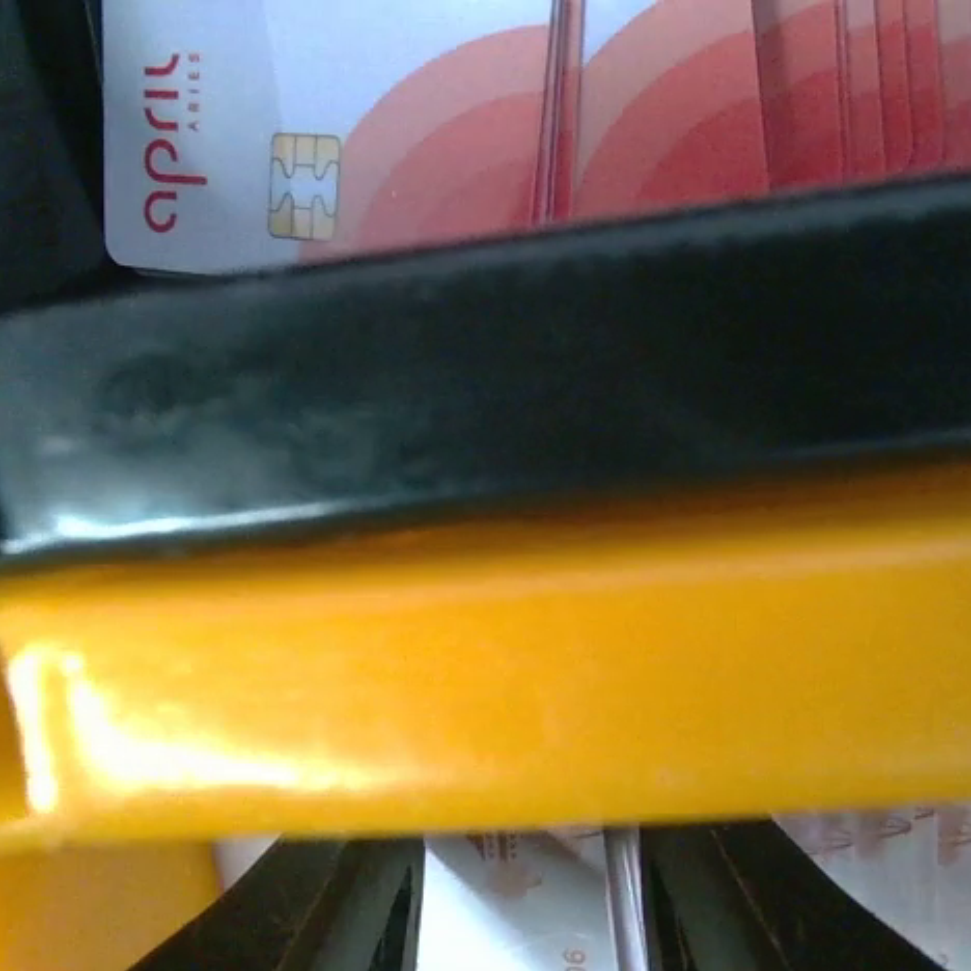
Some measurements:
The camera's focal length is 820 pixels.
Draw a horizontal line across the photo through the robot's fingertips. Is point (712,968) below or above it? below
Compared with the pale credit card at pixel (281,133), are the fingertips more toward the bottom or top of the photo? bottom
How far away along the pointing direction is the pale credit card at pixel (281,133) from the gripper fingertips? 3.0 centimeters
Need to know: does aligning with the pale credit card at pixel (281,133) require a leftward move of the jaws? yes
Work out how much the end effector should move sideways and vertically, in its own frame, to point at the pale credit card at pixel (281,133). left by 2.8 centimeters; up by 6.9 centimeters
